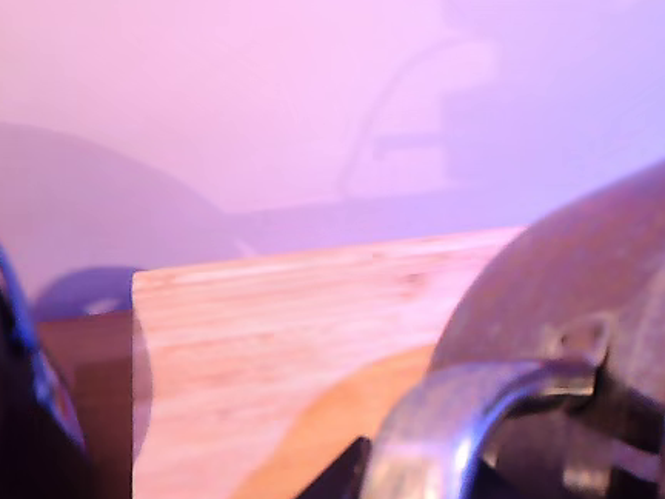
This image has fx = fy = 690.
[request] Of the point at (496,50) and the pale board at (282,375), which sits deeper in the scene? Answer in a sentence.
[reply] Of the point at (496,50) and the pale board at (282,375), the more distant from the viewpoint is the point at (496,50).
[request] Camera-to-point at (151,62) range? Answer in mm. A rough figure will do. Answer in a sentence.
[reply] Seen from the camera, the point at (151,62) lies at a depth of 423 mm.
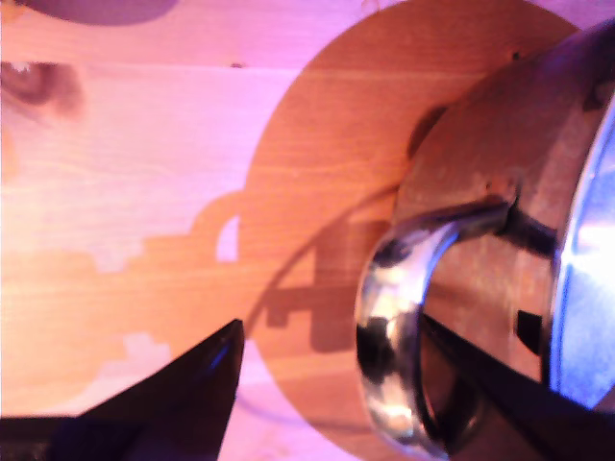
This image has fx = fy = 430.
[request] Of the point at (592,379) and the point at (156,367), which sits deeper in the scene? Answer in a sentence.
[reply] Of the point at (592,379) and the point at (156,367), the more distant from the viewpoint is the point at (592,379).
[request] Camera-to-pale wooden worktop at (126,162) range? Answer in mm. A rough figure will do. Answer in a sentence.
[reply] Seen from the camera, the pale wooden worktop at (126,162) lies at a depth of 177 mm.
